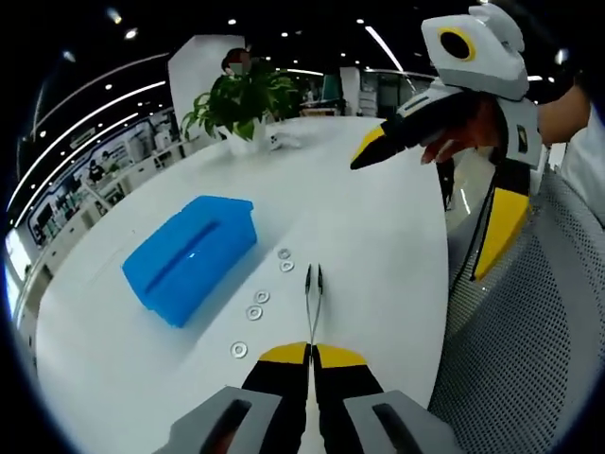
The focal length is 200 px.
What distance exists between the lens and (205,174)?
52.7cm

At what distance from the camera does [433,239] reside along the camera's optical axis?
0.762 ft

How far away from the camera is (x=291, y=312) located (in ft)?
0.593

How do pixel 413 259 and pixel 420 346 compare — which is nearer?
pixel 420 346

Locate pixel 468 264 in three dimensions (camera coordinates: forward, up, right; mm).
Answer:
(171, -23, 172)

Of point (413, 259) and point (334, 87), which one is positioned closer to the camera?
point (413, 259)

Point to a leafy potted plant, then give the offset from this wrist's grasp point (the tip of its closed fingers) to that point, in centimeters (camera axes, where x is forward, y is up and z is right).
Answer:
(247, 99), offset (31.6, 46.1, -18.6)

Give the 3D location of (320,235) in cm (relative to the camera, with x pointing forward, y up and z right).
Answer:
(26.0, 1.1, 1.1)

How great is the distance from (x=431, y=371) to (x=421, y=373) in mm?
10

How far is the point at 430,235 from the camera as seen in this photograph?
0.785ft

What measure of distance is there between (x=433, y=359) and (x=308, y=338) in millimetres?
112

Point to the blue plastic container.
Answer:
(190, 256)

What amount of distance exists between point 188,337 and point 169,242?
0.473ft

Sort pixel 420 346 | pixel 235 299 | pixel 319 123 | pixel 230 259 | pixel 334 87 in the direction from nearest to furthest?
pixel 420 346
pixel 235 299
pixel 230 259
pixel 319 123
pixel 334 87

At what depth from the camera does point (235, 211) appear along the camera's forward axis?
249 millimetres

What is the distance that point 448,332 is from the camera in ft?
0.474

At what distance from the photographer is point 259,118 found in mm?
518

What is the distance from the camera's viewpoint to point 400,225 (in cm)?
25.9

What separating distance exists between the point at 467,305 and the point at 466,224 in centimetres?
11.7
